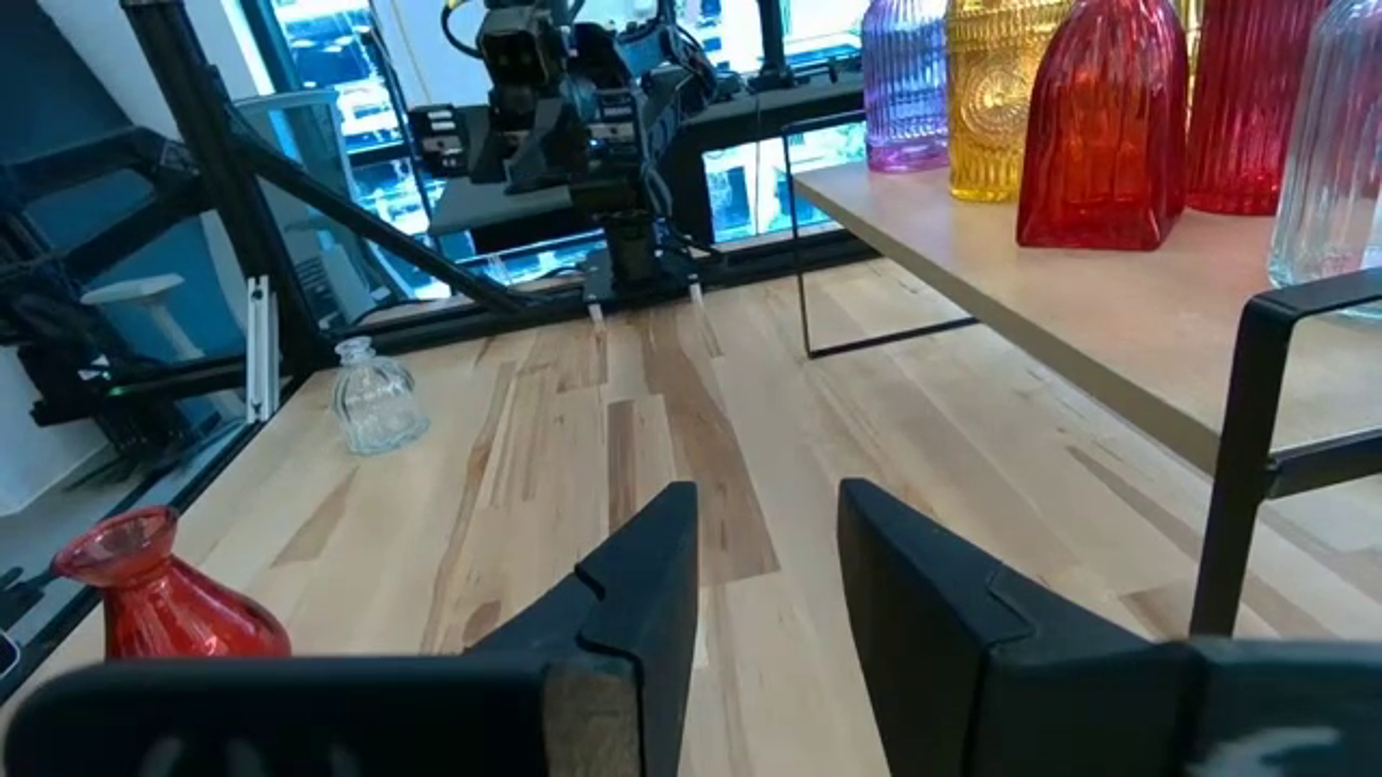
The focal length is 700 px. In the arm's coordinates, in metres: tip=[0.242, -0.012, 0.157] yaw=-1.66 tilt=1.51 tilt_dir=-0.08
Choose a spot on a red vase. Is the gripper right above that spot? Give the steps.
Red vase: at (160, 594)
Where the gripper would land: below the image
Gap right in the image ≈ -0.257 m
Gap up in the image ≈ 0.137 m
Image right, in the arm's axes = (cos(yaw), sin(yaw)) = (cos(-1.66), sin(-1.66)) = (-0.089, -0.996)
Image up, in the arm's axes = (-sin(yaw), cos(yaw)) = (0.996, -0.089)
Move = gap right × image right + gap up × image up = -0.257 × (-0.089, -0.996) + 0.137 × (0.996, -0.089) = (0.159, 0.244) m
New position = tip + move = (0.242, -0.012) + (0.159, 0.244) = (0.401, 0.232) m
Distance to move = √(0.159² + 0.244²) = 0.291 m
Lined up (within 0.02 m)? 0.291 ≥ 0.02, so no
